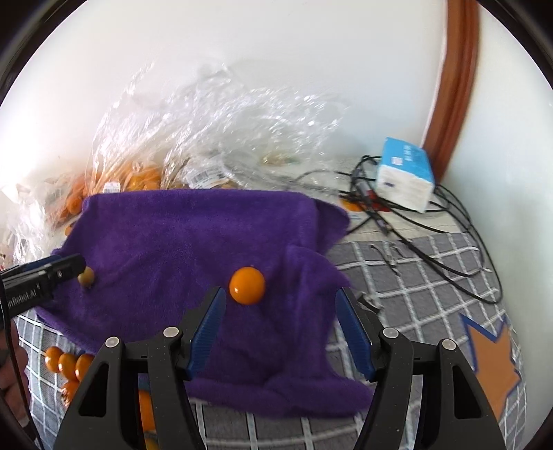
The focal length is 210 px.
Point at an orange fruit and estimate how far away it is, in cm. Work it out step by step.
Pixel: (247, 285)
Edges: (246, 266), (246, 305)
Size in the image = 305 - 266 = 39 px
Actual size ≈ 3.3 cm
Distance from the camera = focal length * actual size / size in the image = 210 * 3.3 / 39 = 17.8 cm
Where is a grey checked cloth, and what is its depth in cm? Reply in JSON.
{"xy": [414, 277], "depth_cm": 20.7}
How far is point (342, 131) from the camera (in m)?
0.357
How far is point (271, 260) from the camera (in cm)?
21.6
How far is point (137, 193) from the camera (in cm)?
24.2
